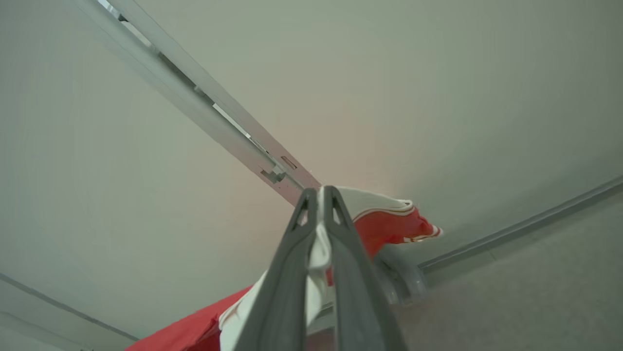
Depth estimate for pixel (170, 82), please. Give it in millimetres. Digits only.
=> 378
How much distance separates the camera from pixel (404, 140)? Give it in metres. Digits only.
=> 0.39
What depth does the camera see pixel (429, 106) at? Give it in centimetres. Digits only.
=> 36
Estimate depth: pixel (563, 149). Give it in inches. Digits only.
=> 14
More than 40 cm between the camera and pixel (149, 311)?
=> Yes.
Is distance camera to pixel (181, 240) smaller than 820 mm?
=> Yes.
